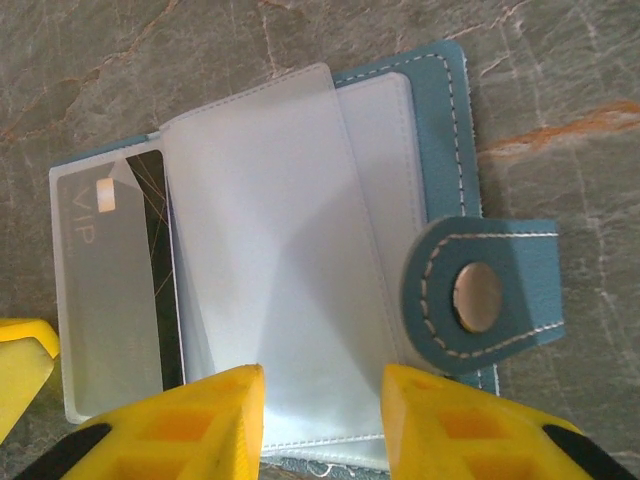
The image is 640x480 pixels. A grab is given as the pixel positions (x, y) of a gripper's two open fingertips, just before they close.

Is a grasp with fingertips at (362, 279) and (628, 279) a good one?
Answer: Yes

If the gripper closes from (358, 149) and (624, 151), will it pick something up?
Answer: No

